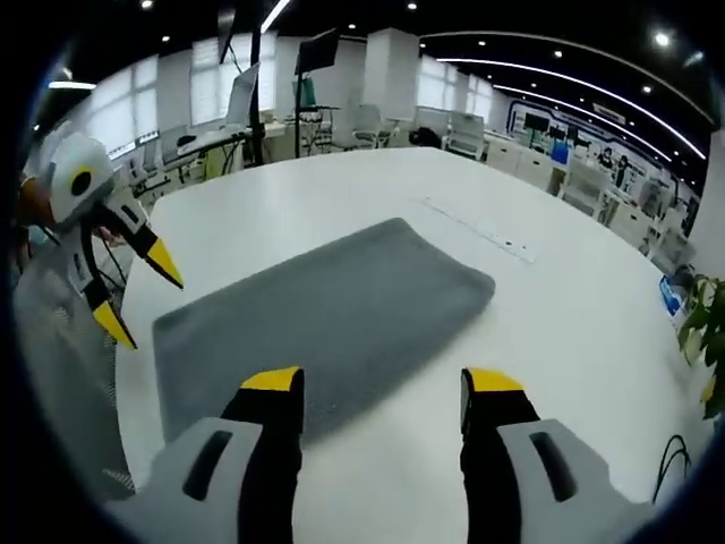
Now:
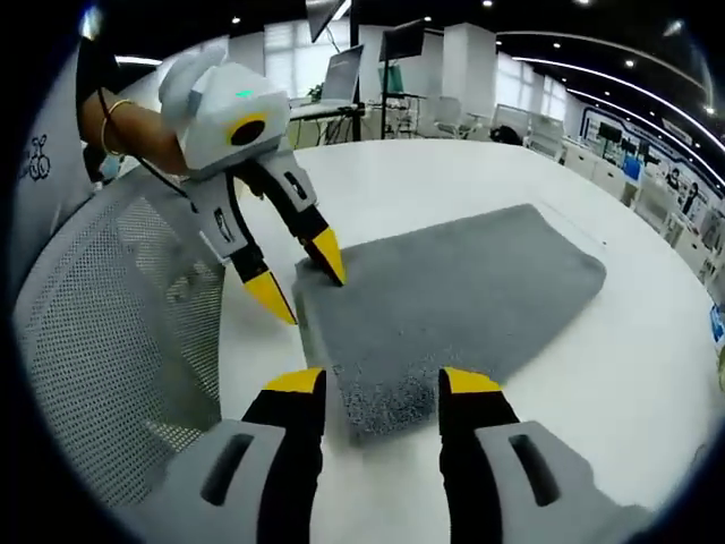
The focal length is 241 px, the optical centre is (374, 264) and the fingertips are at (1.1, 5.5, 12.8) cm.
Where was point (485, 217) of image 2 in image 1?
[349, 239]
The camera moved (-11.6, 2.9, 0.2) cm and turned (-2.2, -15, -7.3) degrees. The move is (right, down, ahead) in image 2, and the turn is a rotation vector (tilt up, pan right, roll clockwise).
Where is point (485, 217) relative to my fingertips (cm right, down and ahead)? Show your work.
Match in image 1: (349, 239)
Lens distortion: too large to triangulate
Estimated depth ≈ 31.5 cm
Right of the camera ≈ 15.8 cm
Down from the camera ≈ -6.9 cm
From the fingertips = (right, down, depth) - fingertips = (15.8, -6.9, 31.5) - (1.1, 5.5, 12.8) = (14.7, -12.4, 18.7) cm
Between the fingers? no
